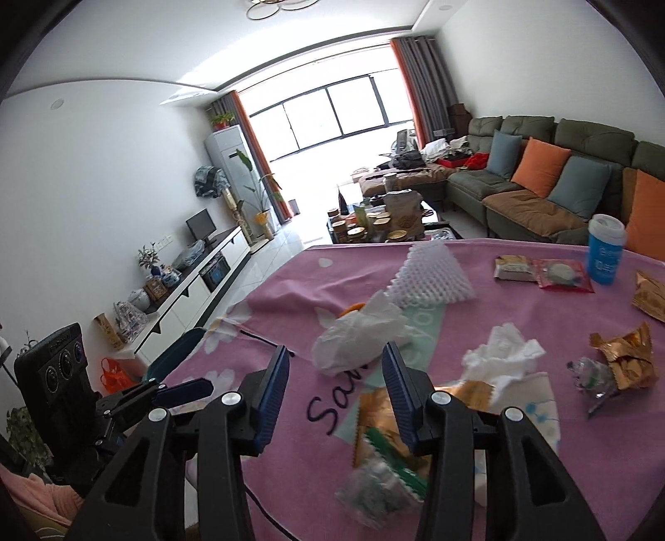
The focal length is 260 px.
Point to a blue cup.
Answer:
(605, 254)

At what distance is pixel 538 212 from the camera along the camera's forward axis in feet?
3.090

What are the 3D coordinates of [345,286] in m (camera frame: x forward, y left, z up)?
(0.351, -0.014, 0.003)

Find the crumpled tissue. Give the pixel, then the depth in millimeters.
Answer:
[360, 333], 228 millimeters

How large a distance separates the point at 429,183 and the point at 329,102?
10.193 ft

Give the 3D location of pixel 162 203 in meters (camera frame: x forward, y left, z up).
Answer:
(2.000, 1.698, 0.835)

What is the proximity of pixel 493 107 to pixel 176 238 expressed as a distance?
3.528 m

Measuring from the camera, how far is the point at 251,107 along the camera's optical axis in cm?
345.4

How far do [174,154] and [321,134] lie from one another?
2.846 meters

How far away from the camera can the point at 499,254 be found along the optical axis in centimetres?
29.0

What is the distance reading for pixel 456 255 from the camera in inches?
12.67

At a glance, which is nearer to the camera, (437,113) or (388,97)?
(437,113)

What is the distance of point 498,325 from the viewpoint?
211 millimetres

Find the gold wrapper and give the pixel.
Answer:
[382, 420]

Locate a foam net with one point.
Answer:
(428, 277)

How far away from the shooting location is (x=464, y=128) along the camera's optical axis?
2.397m

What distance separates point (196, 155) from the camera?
256.6 centimetres

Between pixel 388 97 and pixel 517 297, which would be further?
pixel 388 97

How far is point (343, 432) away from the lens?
0.180m

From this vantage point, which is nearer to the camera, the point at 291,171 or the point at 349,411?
the point at 349,411

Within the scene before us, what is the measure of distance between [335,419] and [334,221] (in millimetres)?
1285
